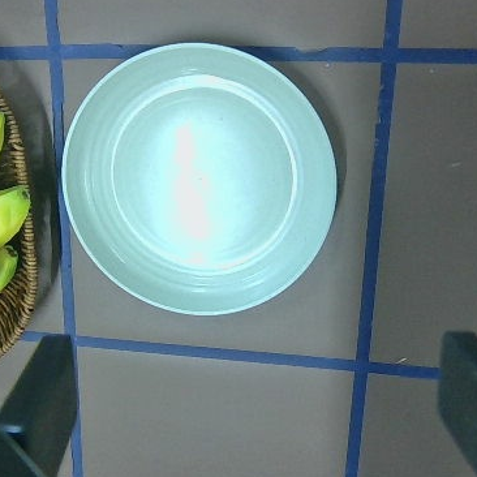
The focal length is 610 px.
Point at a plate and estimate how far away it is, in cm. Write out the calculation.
Location: (200, 184)
Edges: (74, 116), (323, 241)
Span in the image = √((323 − 74)² + (241 − 116)²) = 279 px
True span ≈ 19.7 cm
Depth = focal length × true span / span in the image = 610 × 19.7 / 279 = 43.1 cm
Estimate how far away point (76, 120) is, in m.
0.432
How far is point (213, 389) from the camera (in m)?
0.504
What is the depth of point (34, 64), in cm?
45.4
